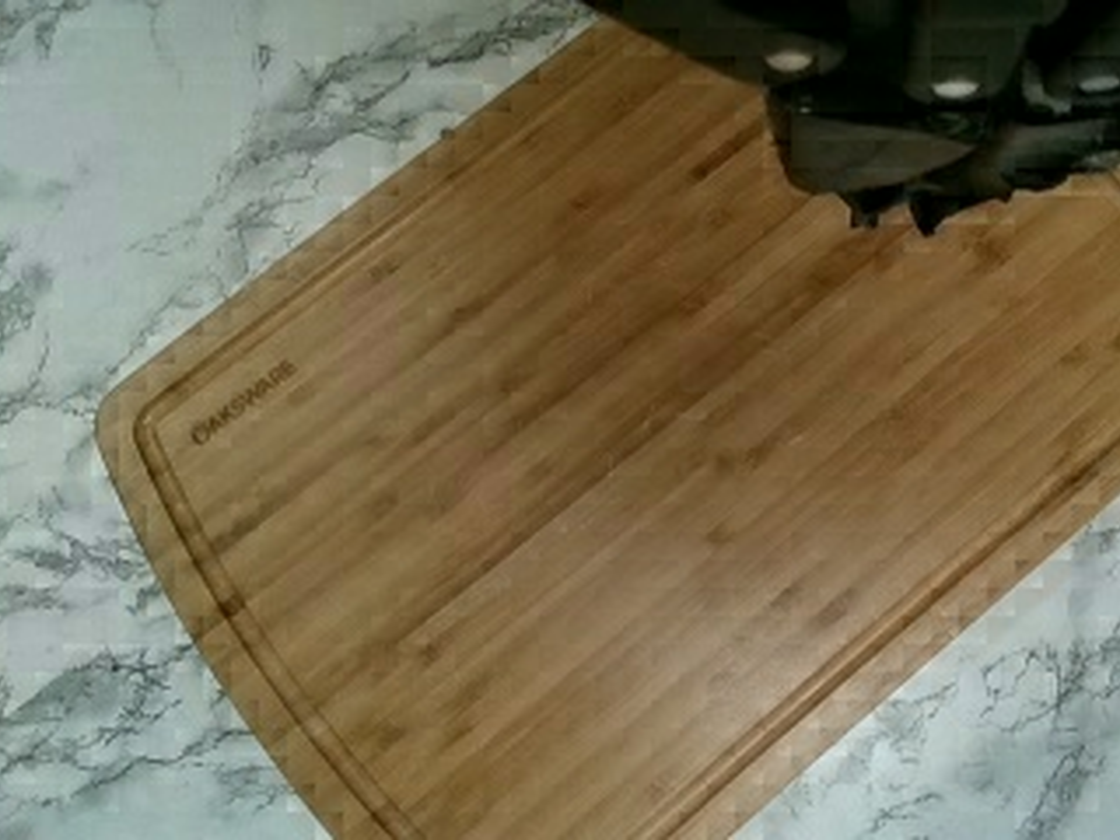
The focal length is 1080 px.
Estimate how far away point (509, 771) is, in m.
0.42
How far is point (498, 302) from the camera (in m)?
0.45
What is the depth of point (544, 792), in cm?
41.5
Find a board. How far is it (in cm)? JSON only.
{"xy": [652, 474], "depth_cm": 43.2}
